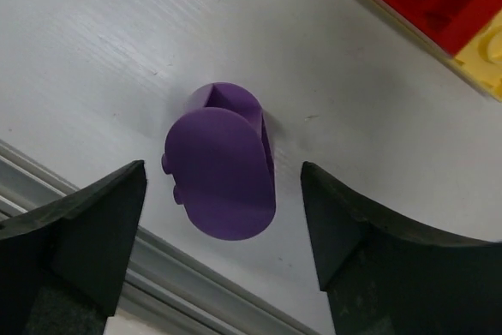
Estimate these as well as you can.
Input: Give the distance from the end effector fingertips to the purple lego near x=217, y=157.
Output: About 0.9 in
